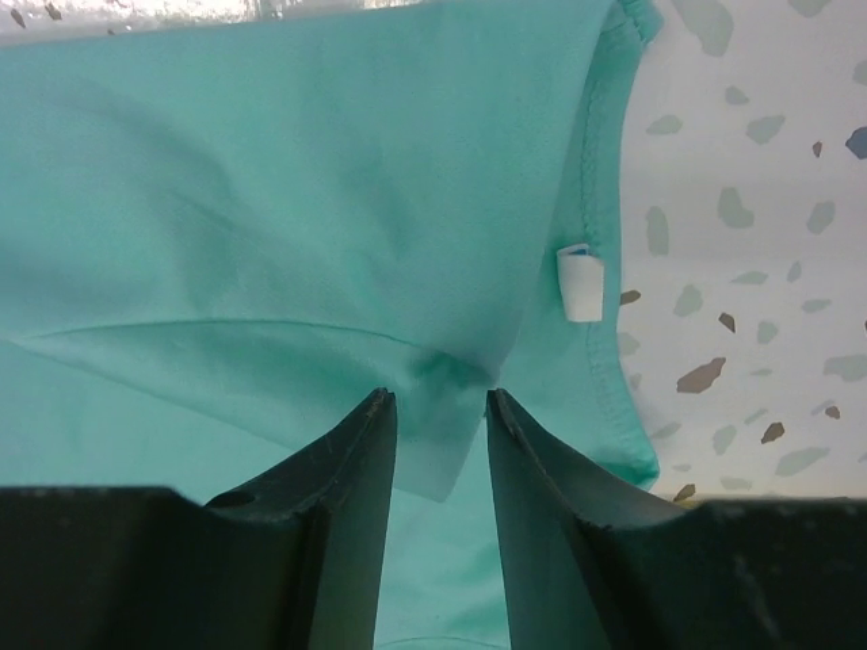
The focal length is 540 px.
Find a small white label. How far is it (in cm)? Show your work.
Position in the image: (579, 270)
Opposite edges: (580, 245), (580, 321)
Apparent size = 321 - 245 = 76 px
Actual size ~ 3.0 cm
Distance = focal length * actual size / apparent size = 540 * 3.0 / 76 = 21.3 cm
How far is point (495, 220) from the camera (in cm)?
18.9
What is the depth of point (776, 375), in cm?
22.3
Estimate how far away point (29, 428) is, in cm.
24.0
